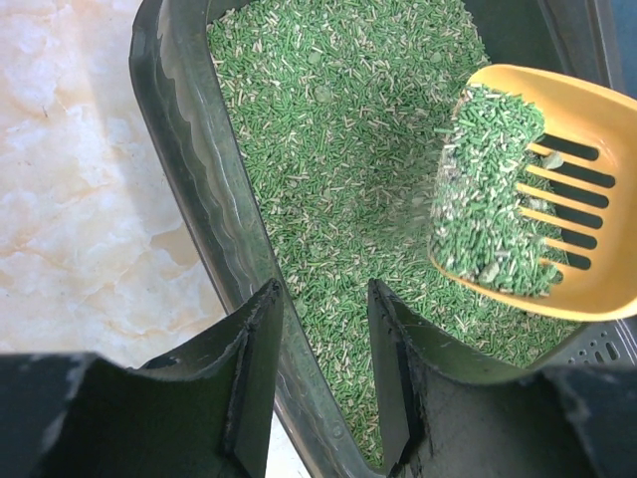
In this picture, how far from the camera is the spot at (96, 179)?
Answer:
About 0.237 m
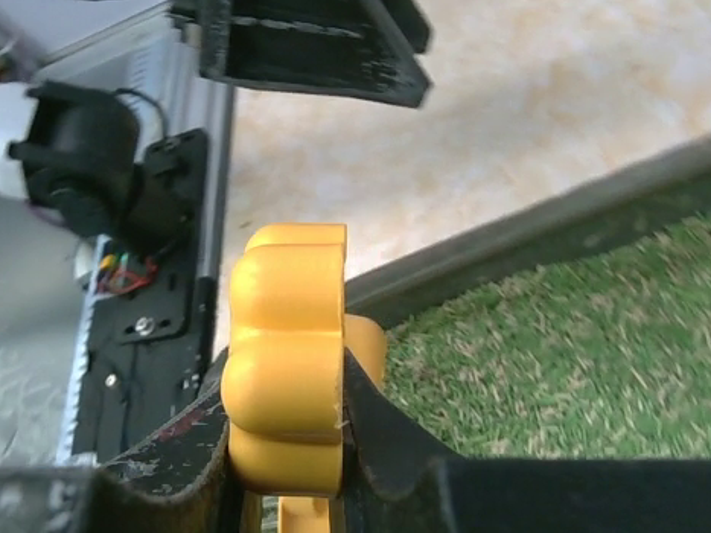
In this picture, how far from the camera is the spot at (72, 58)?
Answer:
About 0.695 m
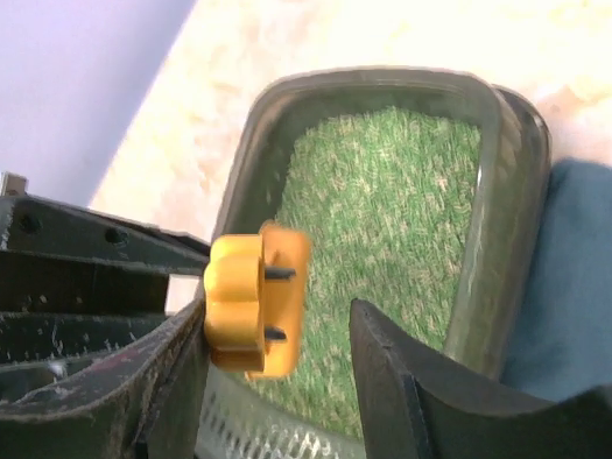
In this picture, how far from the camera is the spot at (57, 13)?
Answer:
About 0.627 m
